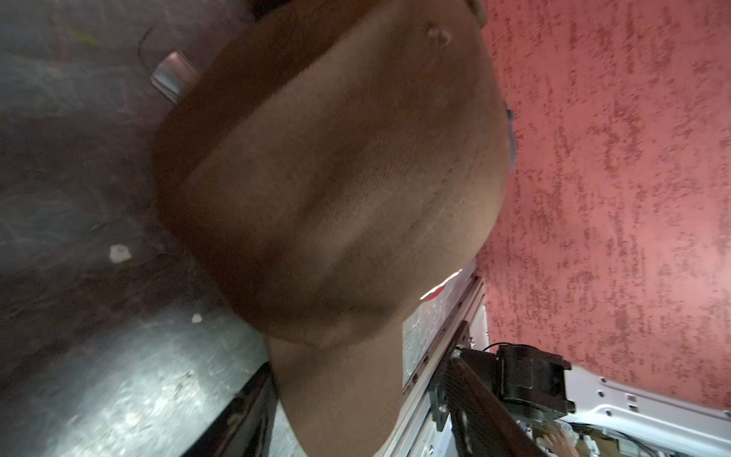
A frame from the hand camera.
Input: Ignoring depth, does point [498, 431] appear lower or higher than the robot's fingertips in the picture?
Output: In the picture, point [498, 431] appears lower than the robot's fingertips.
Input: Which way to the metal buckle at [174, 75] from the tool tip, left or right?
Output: Left, I think.
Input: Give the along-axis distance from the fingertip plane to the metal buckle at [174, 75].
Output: It's 0.083 metres.
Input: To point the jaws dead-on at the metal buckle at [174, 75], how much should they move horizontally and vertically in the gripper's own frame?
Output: Move the gripper 0.093 metres to the left and 0.094 metres up.
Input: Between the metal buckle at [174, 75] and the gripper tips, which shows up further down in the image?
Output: The gripper tips are further down in the image.
